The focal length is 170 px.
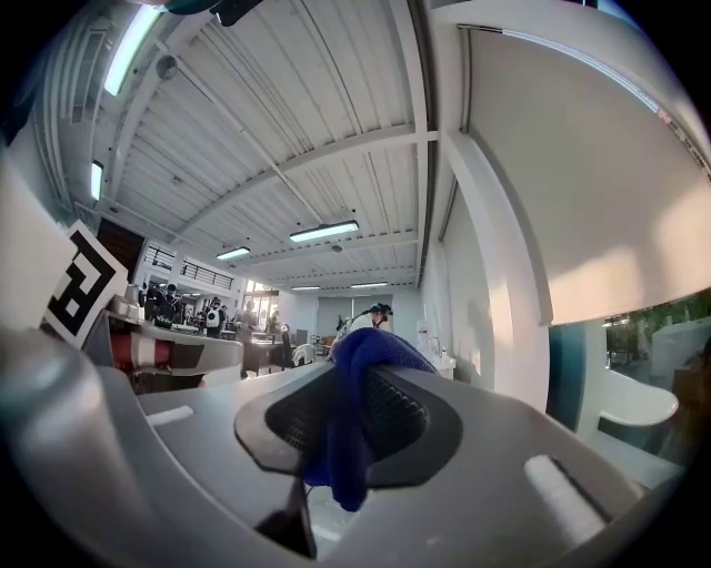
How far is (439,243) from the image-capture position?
97.34 inches

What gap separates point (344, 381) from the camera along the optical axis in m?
0.10

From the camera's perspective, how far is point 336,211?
246.4 centimetres

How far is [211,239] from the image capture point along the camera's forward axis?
10.052 feet

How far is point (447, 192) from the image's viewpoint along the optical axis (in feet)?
5.26

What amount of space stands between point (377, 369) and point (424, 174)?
6.576 ft

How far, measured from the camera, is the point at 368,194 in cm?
213.5

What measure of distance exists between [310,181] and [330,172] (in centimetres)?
29.2

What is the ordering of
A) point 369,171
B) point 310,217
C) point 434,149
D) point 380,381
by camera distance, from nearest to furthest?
point 380,381 < point 434,149 < point 369,171 < point 310,217

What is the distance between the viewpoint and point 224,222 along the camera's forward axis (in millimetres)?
2583

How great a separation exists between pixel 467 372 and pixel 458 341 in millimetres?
447

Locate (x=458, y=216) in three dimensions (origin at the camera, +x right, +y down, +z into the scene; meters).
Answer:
(1.138, -0.722, 1.590)

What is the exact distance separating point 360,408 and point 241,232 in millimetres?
3768

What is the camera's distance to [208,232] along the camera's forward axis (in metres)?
2.82

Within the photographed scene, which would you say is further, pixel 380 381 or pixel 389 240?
pixel 389 240

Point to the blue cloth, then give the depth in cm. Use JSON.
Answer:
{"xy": [359, 411], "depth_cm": 9.2}

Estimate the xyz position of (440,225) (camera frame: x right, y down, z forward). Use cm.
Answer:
(125.6, -83.1, 220.9)

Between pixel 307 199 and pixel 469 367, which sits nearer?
pixel 469 367
